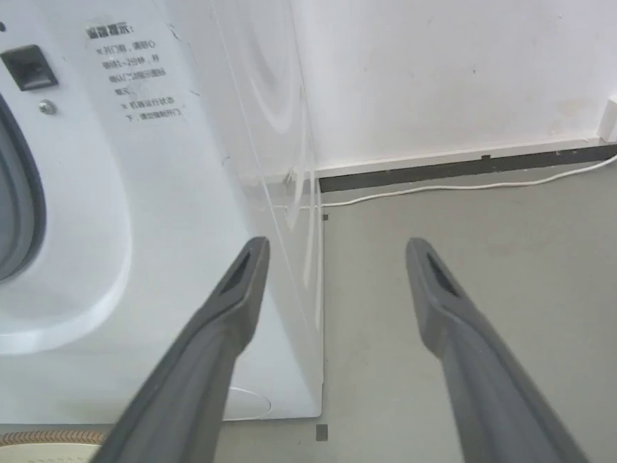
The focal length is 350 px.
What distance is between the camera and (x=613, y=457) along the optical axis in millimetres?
369

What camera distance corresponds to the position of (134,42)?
0.19 metres

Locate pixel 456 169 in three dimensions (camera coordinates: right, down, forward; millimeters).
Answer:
(317, -132, 733)

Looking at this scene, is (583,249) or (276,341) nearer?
(276,341)

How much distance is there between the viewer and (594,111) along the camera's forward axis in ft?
2.18

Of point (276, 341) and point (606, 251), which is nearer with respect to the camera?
point (276, 341)

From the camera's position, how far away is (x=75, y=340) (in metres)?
0.34

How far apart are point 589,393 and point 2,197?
0.68 metres

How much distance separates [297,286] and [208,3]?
27.6cm

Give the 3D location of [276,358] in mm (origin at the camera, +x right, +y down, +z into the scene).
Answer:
(-34, 134, 360)

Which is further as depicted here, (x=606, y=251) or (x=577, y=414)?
(x=606, y=251)

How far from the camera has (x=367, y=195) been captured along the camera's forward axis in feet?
2.52

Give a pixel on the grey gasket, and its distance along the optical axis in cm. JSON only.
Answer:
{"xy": [15, 160], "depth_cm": 25.0}

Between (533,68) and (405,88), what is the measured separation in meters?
0.24

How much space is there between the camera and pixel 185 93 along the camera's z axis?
201 millimetres

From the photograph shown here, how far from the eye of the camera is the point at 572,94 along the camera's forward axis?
0.65 m

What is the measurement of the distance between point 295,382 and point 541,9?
71.4cm

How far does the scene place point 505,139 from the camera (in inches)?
27.74
